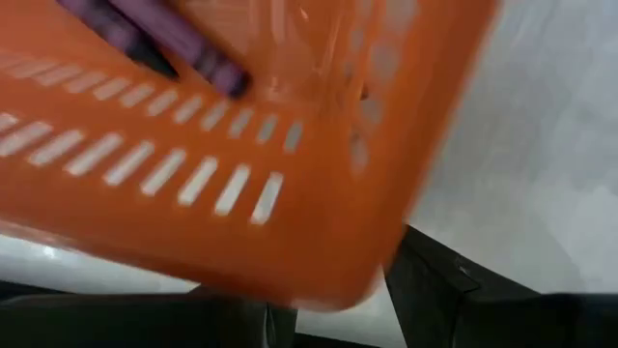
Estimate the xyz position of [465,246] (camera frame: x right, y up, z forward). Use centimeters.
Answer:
(4.8, -2.2, 9.7)

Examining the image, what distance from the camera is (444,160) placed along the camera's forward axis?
0.088 m

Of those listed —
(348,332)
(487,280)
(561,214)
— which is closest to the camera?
(487,280)

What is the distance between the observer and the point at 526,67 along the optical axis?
73 mm

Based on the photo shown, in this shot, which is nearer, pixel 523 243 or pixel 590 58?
pixel 590 58

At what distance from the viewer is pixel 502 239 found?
3.67 inches

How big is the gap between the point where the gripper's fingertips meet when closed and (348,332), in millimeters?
45

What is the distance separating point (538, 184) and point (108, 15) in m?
0.126

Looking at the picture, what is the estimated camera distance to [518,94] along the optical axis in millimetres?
76

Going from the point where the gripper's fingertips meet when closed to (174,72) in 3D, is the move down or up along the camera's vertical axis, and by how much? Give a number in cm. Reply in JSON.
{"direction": "up", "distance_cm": 5.1}

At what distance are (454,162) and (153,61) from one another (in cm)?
9.1

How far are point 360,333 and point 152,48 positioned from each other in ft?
0.403

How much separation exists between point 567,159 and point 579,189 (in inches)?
0.41

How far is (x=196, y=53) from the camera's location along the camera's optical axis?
88 mm

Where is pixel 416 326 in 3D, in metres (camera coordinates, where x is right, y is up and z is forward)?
(0.026, -0.037, 0.076)

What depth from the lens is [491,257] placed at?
0.098 meters

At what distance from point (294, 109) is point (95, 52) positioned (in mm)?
62

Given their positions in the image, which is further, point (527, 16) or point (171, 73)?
point (171, 73)

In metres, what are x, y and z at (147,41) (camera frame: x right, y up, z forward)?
(-0.047, 0.039, 0.089)

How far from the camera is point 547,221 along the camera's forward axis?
89 mm

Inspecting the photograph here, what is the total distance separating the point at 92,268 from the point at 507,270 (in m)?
0.162

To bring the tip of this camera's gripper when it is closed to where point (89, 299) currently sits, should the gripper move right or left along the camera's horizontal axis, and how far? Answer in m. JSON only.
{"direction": "left", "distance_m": 0.036}

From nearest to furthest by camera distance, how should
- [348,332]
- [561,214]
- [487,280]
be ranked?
[487,280]
[561,214]
[348,332]

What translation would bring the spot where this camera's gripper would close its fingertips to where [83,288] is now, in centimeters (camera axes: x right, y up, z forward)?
(-11.5, -3.2, 3.2)

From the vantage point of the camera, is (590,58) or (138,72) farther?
(138,72)

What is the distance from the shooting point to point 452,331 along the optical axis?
6.0 cm

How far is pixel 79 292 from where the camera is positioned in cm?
14.3
